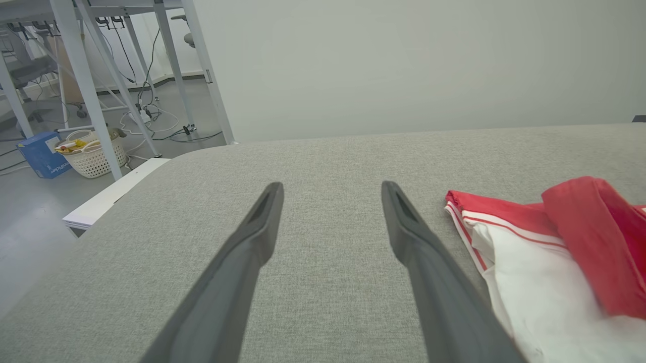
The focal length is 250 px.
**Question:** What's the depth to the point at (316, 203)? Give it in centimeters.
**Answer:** 29.6 cm

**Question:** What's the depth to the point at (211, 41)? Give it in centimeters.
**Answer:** 61.1 cm

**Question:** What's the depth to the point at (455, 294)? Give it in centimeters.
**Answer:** 6.1 cm

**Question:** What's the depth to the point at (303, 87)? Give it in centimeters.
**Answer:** 65.8 cm

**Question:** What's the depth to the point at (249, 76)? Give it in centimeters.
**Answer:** 65.5 cm

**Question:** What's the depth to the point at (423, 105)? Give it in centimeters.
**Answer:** 65.4 cm

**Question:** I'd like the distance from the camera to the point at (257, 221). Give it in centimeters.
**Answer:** 8.2 cm

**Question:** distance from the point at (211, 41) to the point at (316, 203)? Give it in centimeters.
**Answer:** 55.8 cm

